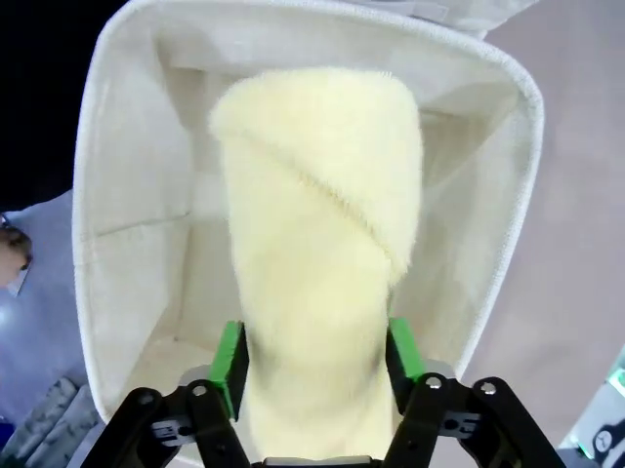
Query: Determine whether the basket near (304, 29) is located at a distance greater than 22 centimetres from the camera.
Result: nope
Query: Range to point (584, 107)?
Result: around 23.4 centimetres
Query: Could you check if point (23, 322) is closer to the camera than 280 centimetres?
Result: yep
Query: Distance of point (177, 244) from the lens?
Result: around 27.0 centimetres
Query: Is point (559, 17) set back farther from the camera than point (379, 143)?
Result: yep
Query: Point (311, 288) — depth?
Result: around 12.3 centimetres
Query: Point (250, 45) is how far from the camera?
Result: around 16.5 centimetres
